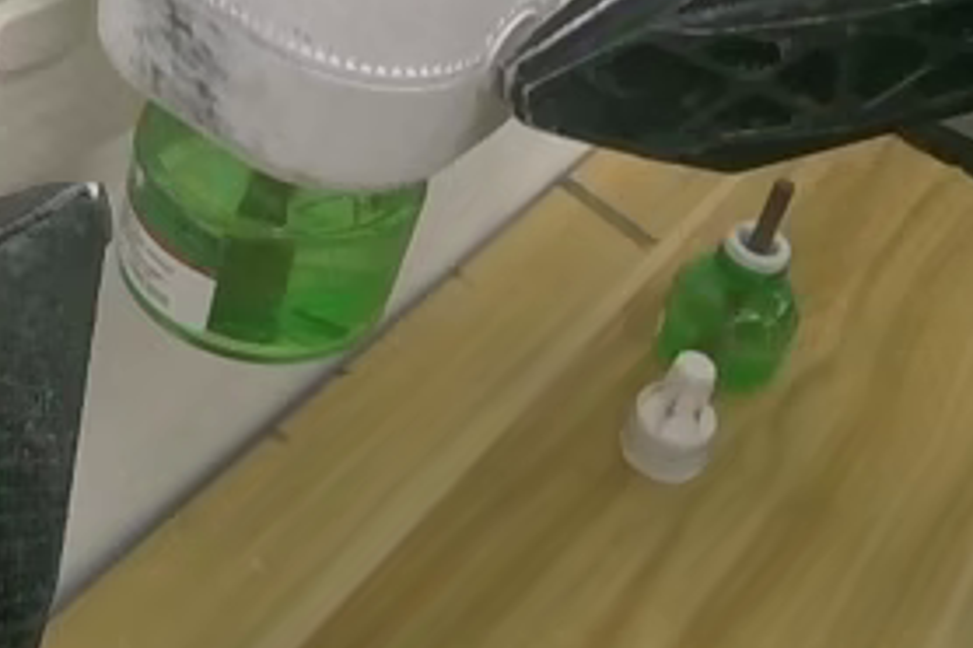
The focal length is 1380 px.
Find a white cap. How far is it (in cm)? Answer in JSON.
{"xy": [666, 422], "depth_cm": 44.2}
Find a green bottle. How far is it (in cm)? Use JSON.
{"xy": [253, 264], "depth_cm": 17.6}
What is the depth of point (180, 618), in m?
0.387
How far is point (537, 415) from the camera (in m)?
0.463
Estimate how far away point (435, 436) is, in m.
0.451
